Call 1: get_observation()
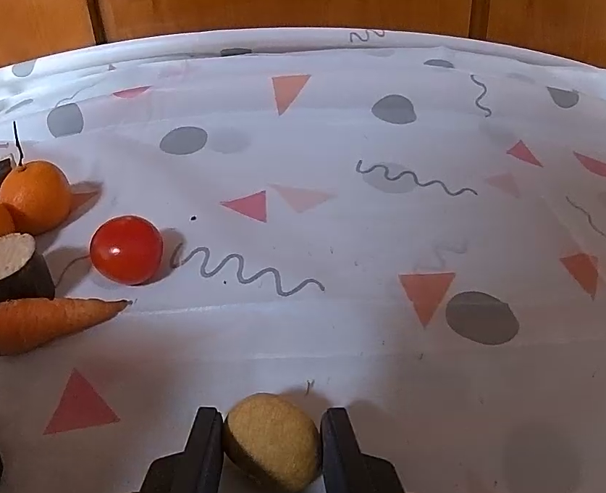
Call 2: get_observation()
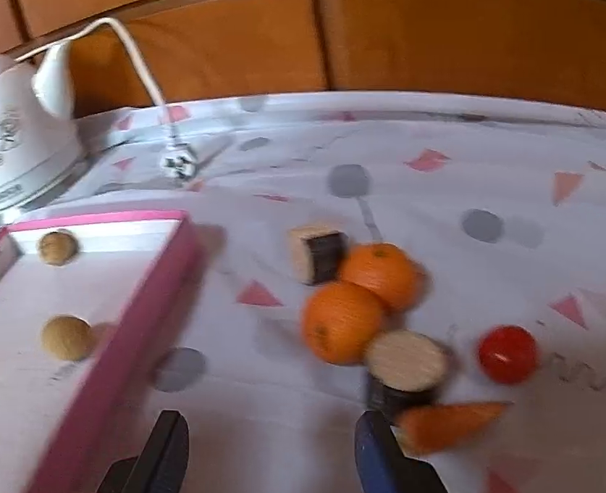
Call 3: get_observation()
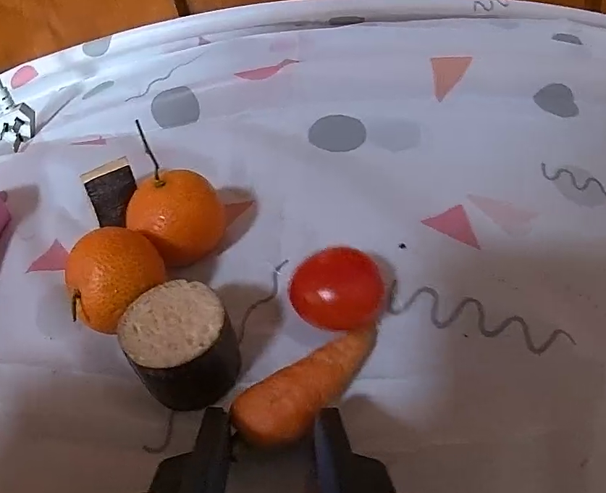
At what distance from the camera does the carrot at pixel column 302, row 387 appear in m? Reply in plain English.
Close to 0.121 m.
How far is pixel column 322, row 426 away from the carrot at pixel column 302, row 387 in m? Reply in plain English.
Estimated: 0.018 m.
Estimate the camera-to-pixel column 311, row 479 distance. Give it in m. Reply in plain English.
Roughly 0.113 m.
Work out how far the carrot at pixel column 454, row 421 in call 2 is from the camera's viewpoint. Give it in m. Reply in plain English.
Maybe 0.161 m.
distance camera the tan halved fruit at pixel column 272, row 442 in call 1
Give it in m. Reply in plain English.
Its depth is about 0.104 m.
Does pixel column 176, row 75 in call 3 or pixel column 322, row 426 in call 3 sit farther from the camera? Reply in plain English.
Pixel column 176, row 75 in call 3 is farther.
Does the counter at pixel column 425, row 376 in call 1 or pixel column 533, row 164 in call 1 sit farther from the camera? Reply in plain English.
pixel column 533, row 164 in call 1
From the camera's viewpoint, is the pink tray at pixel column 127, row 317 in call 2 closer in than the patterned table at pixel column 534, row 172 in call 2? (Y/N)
Y
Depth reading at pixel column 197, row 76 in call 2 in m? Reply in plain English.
Somewhere near 0.467 m.
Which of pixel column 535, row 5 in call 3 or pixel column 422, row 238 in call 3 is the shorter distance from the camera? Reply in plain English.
Pixel column 422, row 238 in call 3 sits closer.
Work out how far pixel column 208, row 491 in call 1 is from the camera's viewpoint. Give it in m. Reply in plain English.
Around 0.083 m.
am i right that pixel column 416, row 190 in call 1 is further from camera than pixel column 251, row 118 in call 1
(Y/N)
N
